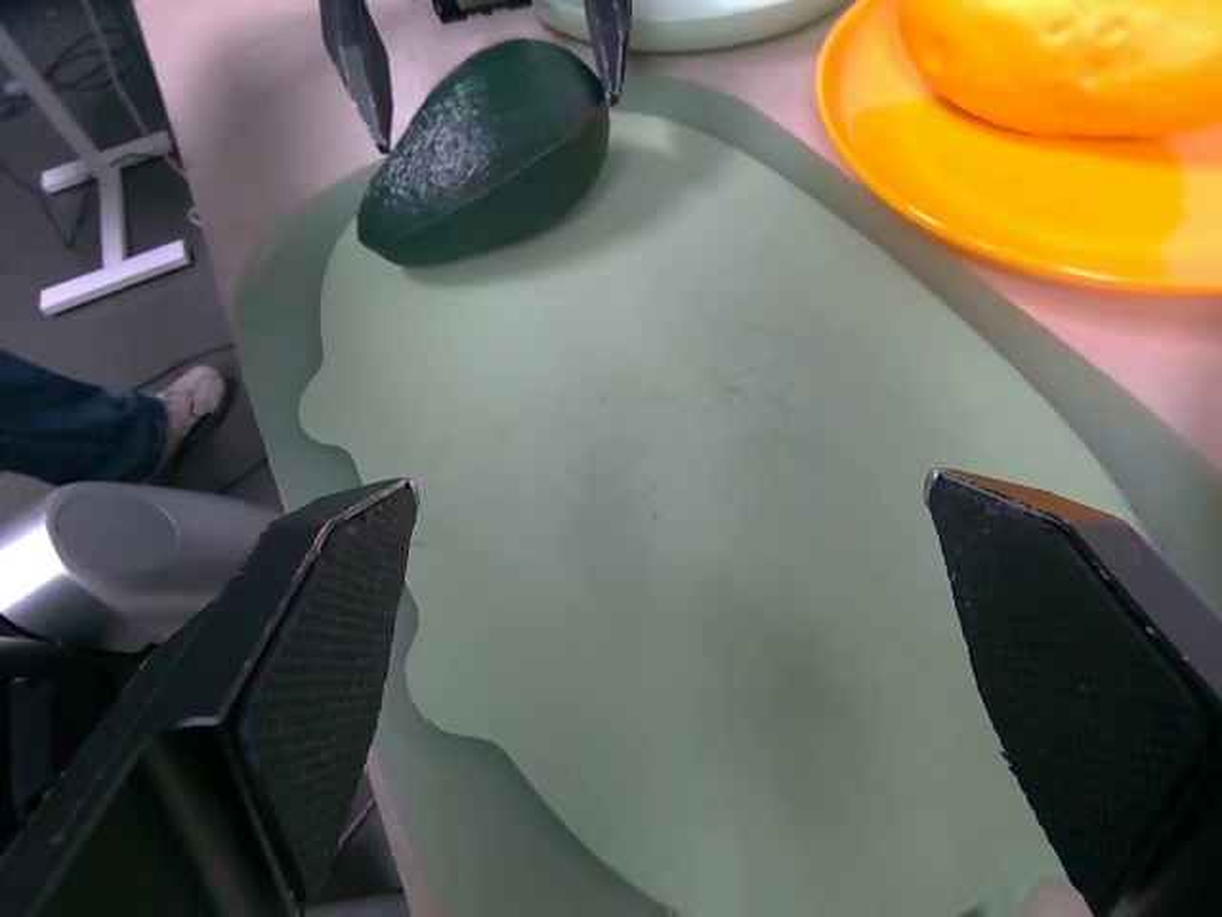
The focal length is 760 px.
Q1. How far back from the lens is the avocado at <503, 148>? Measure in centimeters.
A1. approx. 23.1 cm

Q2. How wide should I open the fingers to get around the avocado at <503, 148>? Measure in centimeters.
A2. approx. 5.3 cm

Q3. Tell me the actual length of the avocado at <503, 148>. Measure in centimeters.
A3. approx. 8.9 cm

